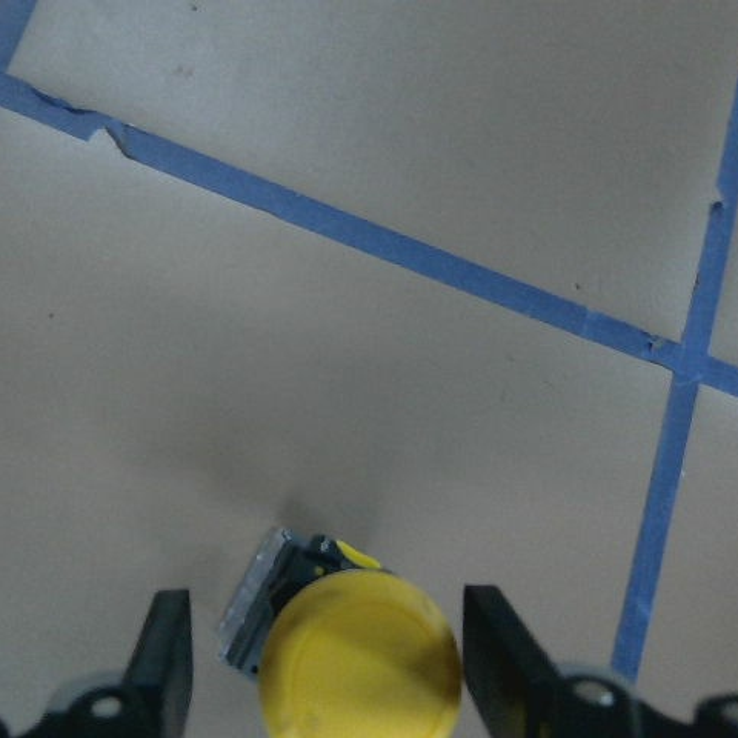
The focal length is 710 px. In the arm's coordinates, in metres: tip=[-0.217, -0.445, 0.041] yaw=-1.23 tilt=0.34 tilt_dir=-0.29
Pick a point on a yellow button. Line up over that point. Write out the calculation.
Yellow button: pixel (359, 654)
Spot straight below the gripper: (325, 628)
Gap right in the picture: about 0.002 m
Gap up in the picture: about -0.002 m
Picture right, in the arm's axes = (cos(yaw), sin(yaw)) = (cos(-1.23), sin(-1.23)) = (0.334, -0.942)
Picture up, in the arm's axes = (-sin(yaw), cos(yaw)) = (0.942, 0.334)
Move = gap right * picture right + gap up * picture up = 0.002 * (0.334, -0.942) + (-0.002) * (0.942, 0.334) = (-0.001, -0.003) m
Goal = tip + move = (-0.217, -0.445) + (-0.001, -0.003) = (-0.218, -0.448) m
Length of the move = sqrt((-0.001)^2 + (-0.003)^2) = 0.003 m
Lined up before moving (within 0.02 m)? 0.003 < 0.02, so yes
